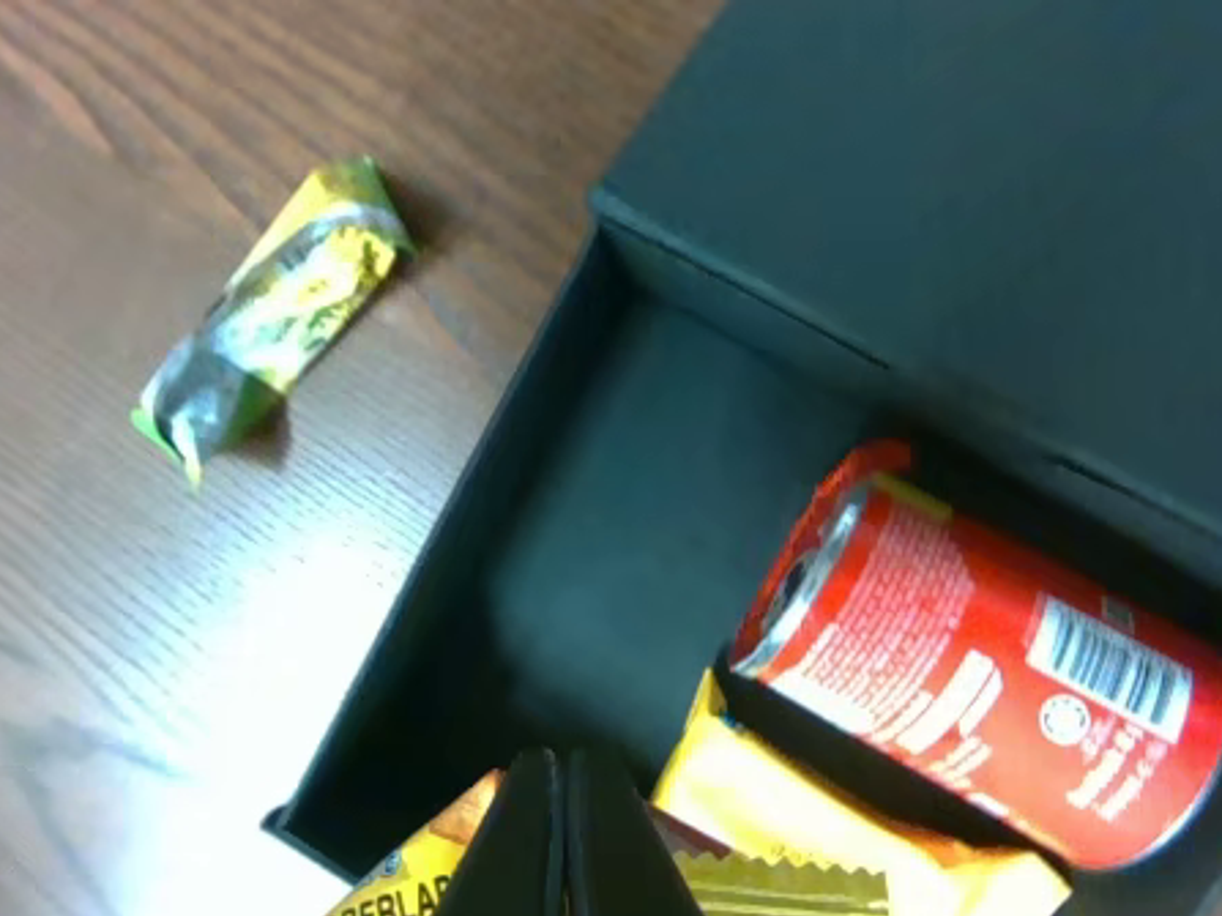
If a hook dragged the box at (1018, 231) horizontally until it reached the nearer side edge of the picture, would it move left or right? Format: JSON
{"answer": "right"}
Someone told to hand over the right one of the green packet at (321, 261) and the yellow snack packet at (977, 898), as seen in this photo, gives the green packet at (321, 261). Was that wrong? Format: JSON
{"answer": "yes"}
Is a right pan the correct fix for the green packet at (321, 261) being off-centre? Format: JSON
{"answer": "no"}
